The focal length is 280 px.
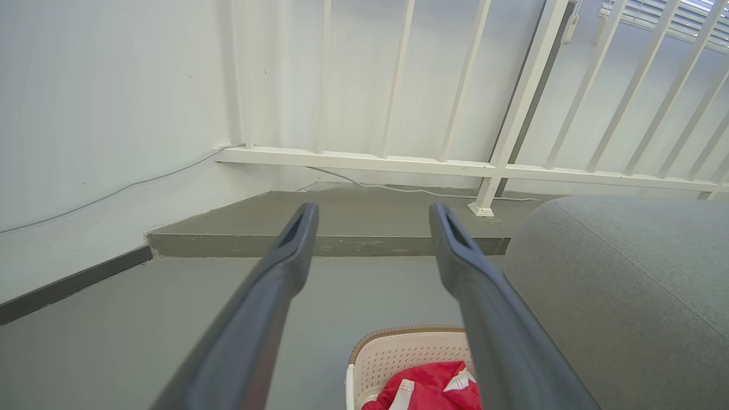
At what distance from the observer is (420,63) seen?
90.6 cm

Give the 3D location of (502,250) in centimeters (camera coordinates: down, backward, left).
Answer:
(17.6, -89.0, -44.7)

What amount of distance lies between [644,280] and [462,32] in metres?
0.813

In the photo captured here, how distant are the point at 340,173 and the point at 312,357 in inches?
24.41

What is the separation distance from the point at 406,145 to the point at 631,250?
727 mm

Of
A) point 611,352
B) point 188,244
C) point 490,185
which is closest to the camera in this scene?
point 611,352

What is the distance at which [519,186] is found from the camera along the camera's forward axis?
46.00 inches

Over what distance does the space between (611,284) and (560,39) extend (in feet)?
2.399

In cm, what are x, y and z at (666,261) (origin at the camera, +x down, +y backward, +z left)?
(10.1, -40.6, -47.0)

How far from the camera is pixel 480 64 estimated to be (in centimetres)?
93.7

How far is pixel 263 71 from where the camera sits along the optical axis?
751mm

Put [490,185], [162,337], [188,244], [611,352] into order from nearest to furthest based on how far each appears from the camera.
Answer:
[611,352] → [162,337] → [188,244] → [490,185]

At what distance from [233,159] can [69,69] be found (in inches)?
14.08

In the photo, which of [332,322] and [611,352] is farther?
[332,322]

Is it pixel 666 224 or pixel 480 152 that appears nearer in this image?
pixel 666 224

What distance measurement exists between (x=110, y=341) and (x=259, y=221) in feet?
1.300

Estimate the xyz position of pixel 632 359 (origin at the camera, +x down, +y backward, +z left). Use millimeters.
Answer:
(240, -382, -394)

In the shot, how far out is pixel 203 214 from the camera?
77.6cm

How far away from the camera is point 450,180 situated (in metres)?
1.104

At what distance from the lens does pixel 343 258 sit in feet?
2.622

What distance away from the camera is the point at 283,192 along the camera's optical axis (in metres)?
0.942

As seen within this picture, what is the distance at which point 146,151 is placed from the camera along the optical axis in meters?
0.599

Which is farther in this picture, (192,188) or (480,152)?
(480,152)
